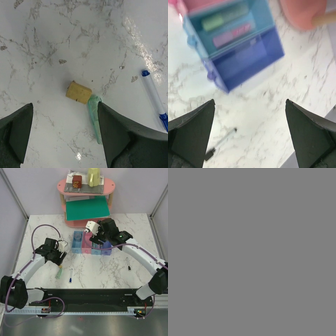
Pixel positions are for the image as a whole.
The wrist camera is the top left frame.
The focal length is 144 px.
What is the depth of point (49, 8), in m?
0.18
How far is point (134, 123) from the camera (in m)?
0.09
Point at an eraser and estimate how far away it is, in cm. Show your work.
Pixel: (78, 92)
Endpoints: (68, 87), (89, 98)
Size in the image = √((89 − 68)² + (98 − 87)²) = 24 px
Real size ≈ 3.4 cm
Depth = focal length × real size / size in the image = 144 × 3.4 / 24 = 20.4 cm
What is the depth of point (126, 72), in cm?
20.0
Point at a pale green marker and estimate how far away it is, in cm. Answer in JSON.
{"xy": [94, 117], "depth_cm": 21.6}
